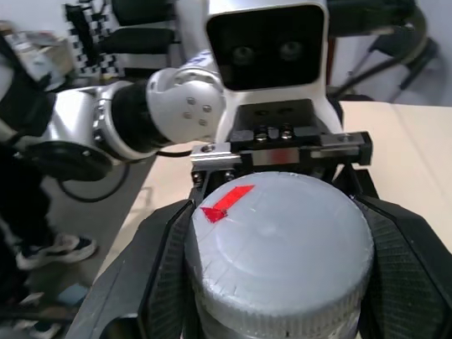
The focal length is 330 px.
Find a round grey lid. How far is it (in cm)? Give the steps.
Location: (277, 242)
Edges: (187, 238), (368, 271)
Size in the image = sqrt((368 - 187)^2 + (271 - 238)^2) = 184 px
Physical size ≈ 4.2 cm
Distance from the camera = focal length * physical size / size in the image = 330 * 4.2 / 184 = 7.5 cm
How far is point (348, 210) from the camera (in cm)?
8.3
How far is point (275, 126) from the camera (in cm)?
13.8
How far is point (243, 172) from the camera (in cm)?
13.1
